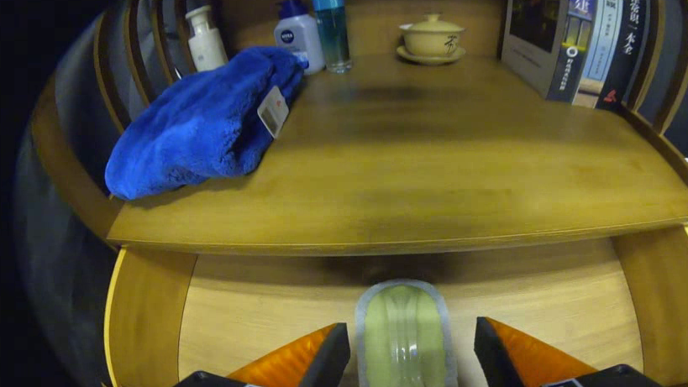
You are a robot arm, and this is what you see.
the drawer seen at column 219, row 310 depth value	25.9 centimetres
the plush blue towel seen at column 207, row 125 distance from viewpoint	16.8 centimetres
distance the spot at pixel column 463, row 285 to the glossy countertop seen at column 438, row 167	13.7 centimetres
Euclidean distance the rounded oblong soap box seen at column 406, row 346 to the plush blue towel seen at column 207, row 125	23.7 centimetres
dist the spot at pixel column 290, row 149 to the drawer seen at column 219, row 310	21.1 centimetres
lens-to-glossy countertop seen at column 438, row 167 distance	17.0 centimetres
